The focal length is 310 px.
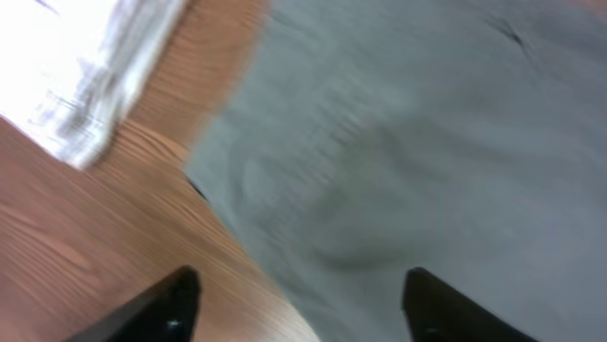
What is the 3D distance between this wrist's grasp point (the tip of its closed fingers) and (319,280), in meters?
0.17

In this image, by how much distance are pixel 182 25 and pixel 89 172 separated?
18.6cm

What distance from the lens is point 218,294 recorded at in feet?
0.92

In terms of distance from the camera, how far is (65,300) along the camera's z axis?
1.110ft

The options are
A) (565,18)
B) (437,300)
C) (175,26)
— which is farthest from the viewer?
(175,26)

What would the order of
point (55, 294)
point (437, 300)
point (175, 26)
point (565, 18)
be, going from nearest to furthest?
point (437, 300)
point (565, 18)
point (175, 26)
point (55, 294)

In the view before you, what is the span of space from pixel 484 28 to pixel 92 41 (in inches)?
12.57

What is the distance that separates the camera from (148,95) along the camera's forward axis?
30.9cm

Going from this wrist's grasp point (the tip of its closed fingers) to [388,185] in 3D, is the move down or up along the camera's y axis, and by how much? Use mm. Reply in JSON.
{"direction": "up", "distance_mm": 23}

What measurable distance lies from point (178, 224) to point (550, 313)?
0.30m

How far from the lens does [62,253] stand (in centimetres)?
34.1

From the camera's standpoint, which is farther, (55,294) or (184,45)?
(55,294)

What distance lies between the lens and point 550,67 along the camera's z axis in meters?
0.20

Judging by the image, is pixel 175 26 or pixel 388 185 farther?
pixel 175 26

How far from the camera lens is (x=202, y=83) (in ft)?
0.95

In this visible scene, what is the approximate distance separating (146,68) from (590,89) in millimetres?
359

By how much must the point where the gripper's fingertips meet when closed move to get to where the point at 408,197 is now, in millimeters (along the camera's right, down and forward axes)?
(81, -14, 137)

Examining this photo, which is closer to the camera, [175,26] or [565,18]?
[565,18]

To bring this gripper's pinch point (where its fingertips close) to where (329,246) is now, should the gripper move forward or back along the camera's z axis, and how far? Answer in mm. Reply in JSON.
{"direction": "forward", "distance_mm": 154}

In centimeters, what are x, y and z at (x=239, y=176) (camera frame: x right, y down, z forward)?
(-5.3, 0.6, 26.5)

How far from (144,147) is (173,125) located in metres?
0.04

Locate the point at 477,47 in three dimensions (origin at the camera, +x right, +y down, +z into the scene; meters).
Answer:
(0.127, -0.087, 0.219)

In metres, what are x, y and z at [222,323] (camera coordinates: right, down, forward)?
(-0.071, 0.139, 0.278)

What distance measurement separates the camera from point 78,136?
0.30 meters

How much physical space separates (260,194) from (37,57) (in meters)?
0.27

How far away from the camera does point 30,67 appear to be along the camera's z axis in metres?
0.31

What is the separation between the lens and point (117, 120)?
1.021 feet
